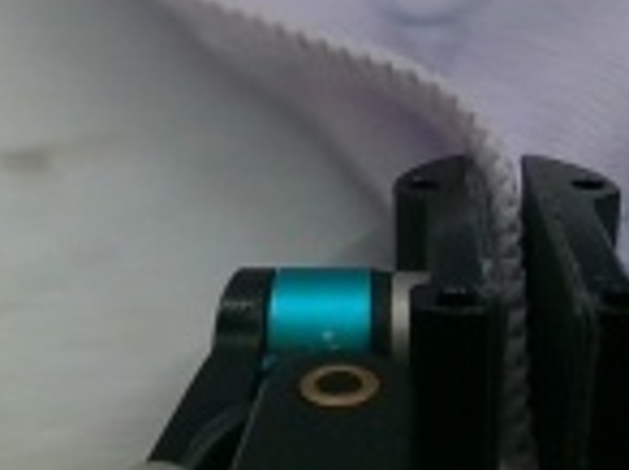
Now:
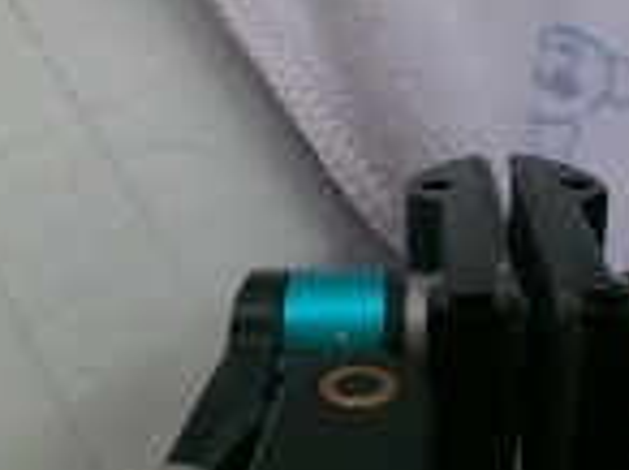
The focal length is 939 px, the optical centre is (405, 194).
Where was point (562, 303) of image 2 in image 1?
on the gripper
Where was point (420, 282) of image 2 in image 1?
on the gripper
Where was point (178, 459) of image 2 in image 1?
on the gripper
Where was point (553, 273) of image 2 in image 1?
on the gripper
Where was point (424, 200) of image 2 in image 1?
on the gripper
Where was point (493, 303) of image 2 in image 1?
on the gripper
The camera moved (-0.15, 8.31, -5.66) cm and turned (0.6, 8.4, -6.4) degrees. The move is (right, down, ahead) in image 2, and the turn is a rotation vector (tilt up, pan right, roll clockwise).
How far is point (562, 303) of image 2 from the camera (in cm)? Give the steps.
Same point in image 1: it moves with the camera, so can't triangulate
Depth by eye: about 7.6 cm
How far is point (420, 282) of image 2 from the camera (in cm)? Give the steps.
Same point in image 1: it moves with the camera, so can't triangulate
Depth by eye: about 8.5 cm
